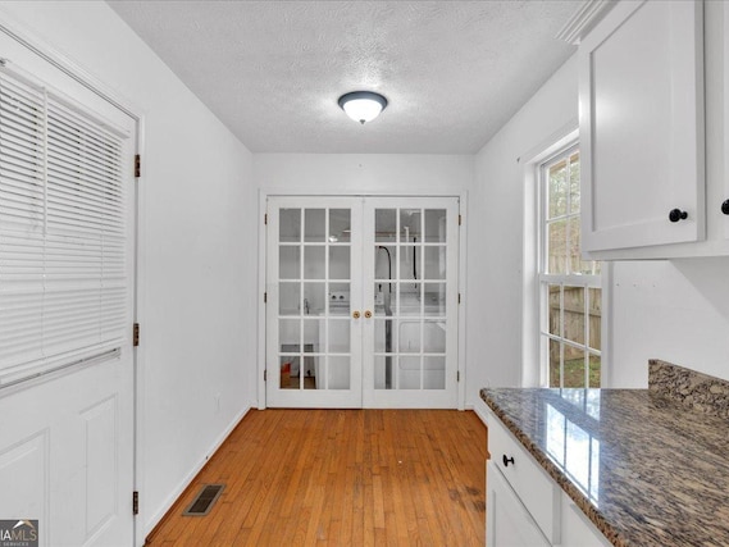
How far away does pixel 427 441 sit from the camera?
3.05 m

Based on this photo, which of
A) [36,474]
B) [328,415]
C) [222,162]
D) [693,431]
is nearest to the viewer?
[693,431]

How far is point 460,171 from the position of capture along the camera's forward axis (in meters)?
3.77

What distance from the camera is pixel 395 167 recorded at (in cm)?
376

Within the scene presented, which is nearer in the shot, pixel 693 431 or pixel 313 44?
pixel 693 431

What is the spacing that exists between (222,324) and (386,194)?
1906 mm

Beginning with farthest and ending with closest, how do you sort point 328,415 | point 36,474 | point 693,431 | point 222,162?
point 328,415
point 222,162
point 36,474
point 693,431

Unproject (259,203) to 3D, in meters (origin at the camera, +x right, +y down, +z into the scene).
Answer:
(-1.01, -0.68, 3.75)

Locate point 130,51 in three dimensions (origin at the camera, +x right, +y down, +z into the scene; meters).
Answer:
(-1.08, -1.02, 1.79)

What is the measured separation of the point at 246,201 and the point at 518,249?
2380 mm

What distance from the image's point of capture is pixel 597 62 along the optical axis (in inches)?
51.2

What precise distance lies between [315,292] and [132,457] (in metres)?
2.18

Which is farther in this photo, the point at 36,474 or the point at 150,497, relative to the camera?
the point at 150,497

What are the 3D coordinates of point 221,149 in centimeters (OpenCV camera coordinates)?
(-109, -94, 294)

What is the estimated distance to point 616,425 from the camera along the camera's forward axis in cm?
111

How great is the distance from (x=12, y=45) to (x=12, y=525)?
4.84 ft

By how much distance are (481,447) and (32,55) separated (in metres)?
3.26

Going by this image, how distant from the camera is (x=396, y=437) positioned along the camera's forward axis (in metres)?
3.12

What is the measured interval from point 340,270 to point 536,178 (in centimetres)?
192

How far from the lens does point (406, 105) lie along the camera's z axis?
2665mm

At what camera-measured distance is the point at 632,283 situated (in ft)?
5.28

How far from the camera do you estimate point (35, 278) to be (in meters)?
1.27

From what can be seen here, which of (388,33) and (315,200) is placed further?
(315,200)
